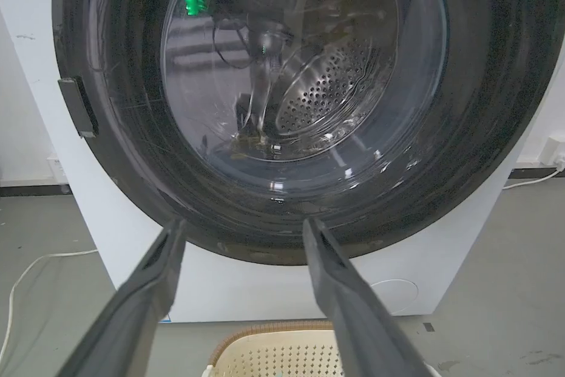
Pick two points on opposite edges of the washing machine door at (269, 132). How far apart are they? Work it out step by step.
True size ≈ 45.7 cm
Opposite edges: (93, 132), (522, 132)
Size in pixels = 522 - 93 = 429 px
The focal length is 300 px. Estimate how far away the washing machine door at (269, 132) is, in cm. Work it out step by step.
Distance = focal length * true size / size in pixels = 300 * 45.7 / 429 = 32.0 cm
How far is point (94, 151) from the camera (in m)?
0.328
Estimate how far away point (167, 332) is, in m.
0.597
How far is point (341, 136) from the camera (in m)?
0.400
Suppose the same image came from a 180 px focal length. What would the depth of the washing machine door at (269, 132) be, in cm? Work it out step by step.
Distance = focal length * true size / size in pixels = 180 * 45.7 / 429 = 19.2 cm
